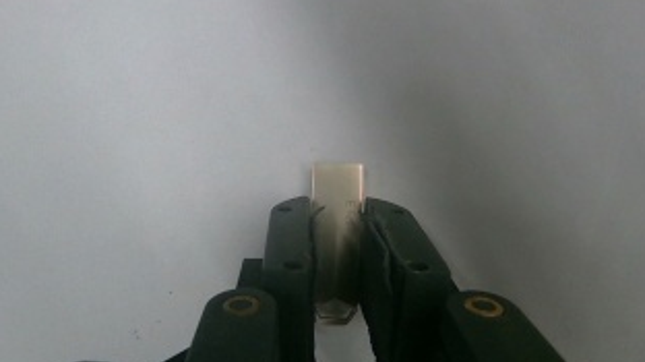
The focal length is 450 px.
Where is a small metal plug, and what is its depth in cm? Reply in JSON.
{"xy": [338, 220], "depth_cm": 9.4}
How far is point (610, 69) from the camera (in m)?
0.114
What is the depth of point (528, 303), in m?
0.111
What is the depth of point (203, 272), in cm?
11.1
